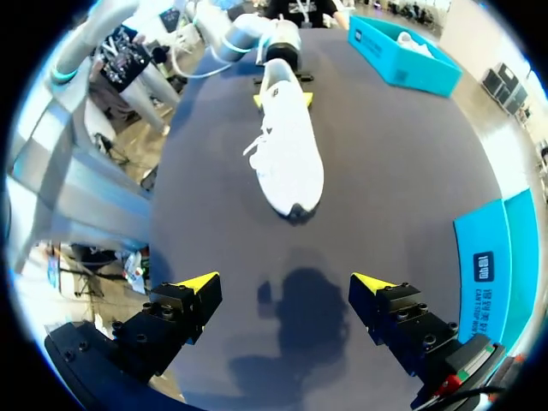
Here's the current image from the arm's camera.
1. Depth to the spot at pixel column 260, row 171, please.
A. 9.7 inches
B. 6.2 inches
A
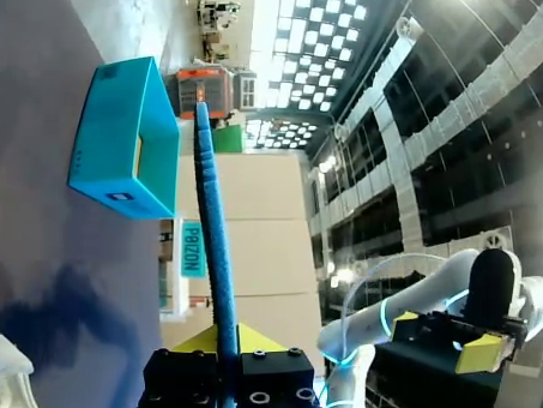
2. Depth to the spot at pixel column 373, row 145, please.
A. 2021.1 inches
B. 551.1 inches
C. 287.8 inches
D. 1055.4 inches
C
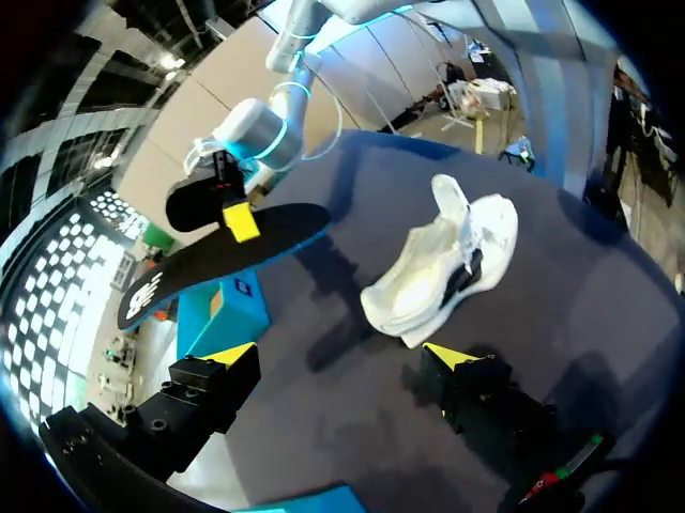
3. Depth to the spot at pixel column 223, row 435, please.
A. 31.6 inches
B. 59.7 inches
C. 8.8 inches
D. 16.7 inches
D
